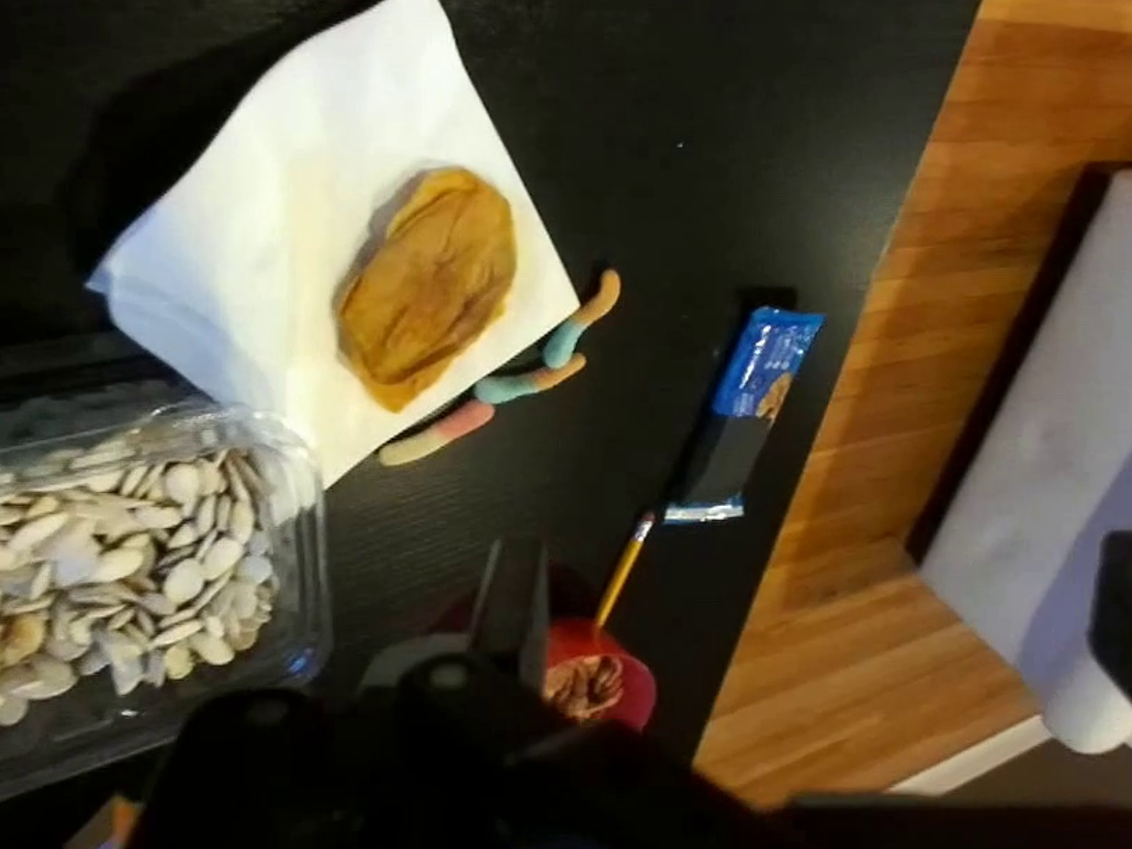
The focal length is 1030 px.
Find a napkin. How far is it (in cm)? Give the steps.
Location: (217, 279)
Edge pixels: (169, 364), (499, 137)
Span in pixels = sqrt((499 - 169)^2 + (364 - 137)^2) = 401 px
Actual span: about 14.6 cm
Depth = focal length * actual span / span in pixels = 1030 * 14.6 / 401 = 37.5 cm
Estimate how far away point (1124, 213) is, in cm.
192.6
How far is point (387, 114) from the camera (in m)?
0.36
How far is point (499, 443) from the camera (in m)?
0.50
